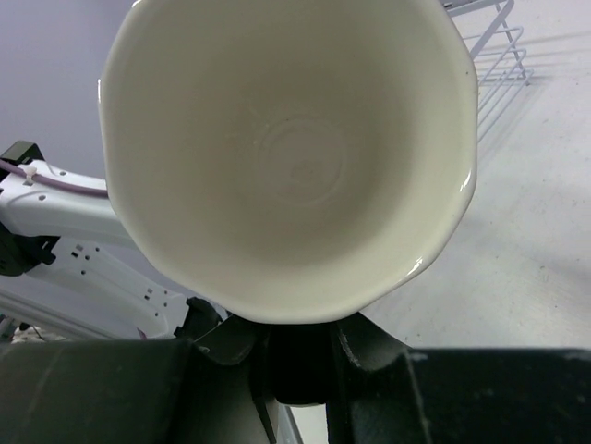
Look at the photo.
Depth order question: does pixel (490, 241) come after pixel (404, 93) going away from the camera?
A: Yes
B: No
A

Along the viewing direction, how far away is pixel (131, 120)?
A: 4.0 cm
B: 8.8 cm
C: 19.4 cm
B

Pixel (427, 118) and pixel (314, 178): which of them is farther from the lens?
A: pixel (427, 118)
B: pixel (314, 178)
B

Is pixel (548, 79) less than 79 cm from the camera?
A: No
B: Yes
B

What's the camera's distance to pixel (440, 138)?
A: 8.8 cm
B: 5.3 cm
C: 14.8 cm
A

